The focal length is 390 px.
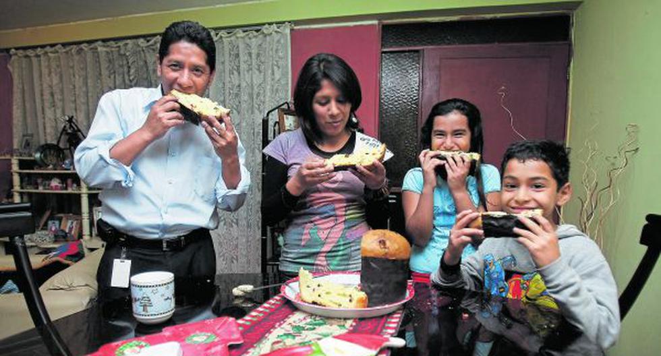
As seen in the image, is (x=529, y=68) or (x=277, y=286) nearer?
(x=277, y=286)

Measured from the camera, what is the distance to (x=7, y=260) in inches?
140

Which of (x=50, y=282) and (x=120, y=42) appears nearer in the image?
(x=50, y=282)

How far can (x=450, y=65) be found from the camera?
3.54m

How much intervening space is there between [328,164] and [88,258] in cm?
265

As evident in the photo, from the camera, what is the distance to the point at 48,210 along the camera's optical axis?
14.9ft

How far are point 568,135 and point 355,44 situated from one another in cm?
204

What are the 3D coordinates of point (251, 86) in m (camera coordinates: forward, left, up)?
(3.89, 0.79, 0.91)

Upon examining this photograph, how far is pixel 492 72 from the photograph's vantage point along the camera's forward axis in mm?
3473

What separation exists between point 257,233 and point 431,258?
274 centimetres

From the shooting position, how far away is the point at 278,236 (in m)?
3.58

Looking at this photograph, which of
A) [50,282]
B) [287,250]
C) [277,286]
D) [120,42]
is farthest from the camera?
[120,42]

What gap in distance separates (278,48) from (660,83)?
2.93m

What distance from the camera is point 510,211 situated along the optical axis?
1155mm

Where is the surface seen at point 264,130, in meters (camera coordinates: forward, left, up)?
(3.47, 0.59, 0.42)

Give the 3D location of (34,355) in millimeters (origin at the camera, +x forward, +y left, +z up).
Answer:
(771, 586, -351)

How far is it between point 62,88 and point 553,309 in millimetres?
5217

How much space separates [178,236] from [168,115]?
42 centimetres

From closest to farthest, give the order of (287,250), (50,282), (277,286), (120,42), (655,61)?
(277,286) → (287,250) → (655,61) → (50,282) → (120,42)

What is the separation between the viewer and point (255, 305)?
1.02 metres

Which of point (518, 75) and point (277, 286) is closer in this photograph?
point (277, 286)

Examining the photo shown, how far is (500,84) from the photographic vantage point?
3471 millimetres

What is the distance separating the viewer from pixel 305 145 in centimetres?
156
